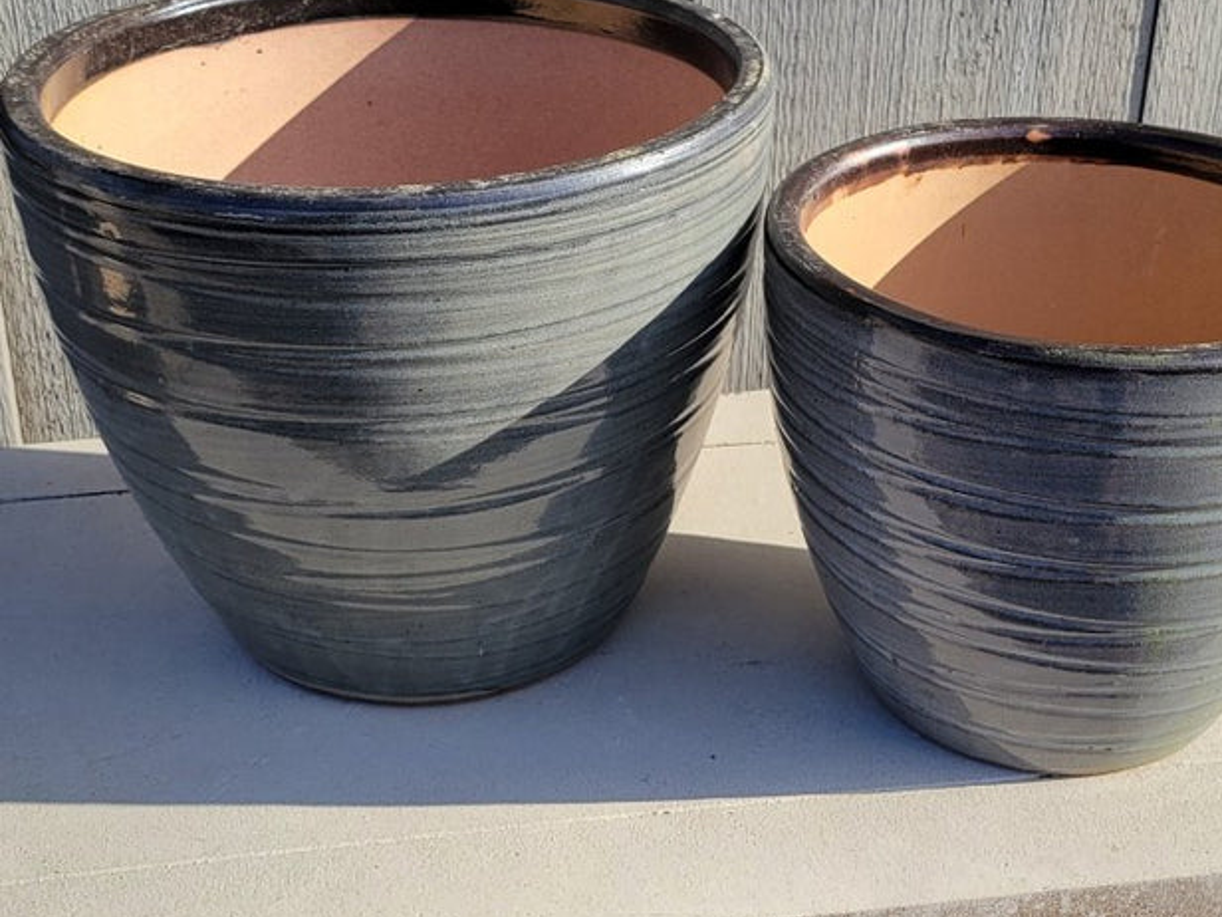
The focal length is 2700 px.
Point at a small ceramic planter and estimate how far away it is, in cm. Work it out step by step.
Position in the image: (1076, 419)
Opposite edges: (986, 759), (1159, 133)
Span in the image = √((1159 - 986)² + (759 - 133)²) = 649 px
Actual span ≈ 24.0 cm
Depth = focal length × actual span / span in the image = 2700 × 24.0 / 649 = 99.8 cm
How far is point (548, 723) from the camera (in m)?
1.074
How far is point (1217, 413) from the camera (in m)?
0.940
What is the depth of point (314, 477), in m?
0.983
